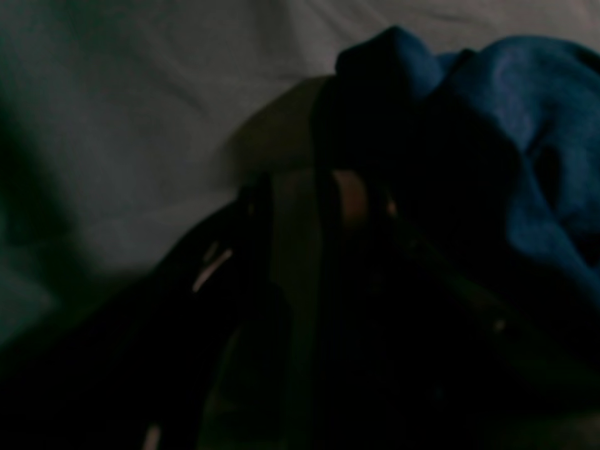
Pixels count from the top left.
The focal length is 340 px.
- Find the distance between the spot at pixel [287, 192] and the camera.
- 15.0 cm
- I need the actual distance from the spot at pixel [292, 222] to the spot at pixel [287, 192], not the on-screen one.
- 1.8 cm
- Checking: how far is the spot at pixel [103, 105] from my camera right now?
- 13.4 cm
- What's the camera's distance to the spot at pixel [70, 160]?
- 12.9 cm
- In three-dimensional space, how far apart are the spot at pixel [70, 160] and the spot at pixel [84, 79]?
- 3.2 cm
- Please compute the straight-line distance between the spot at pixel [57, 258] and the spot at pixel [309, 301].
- 9.4 cm
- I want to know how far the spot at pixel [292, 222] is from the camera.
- 13.8 cm
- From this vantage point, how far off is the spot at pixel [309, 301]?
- 13.3 cm
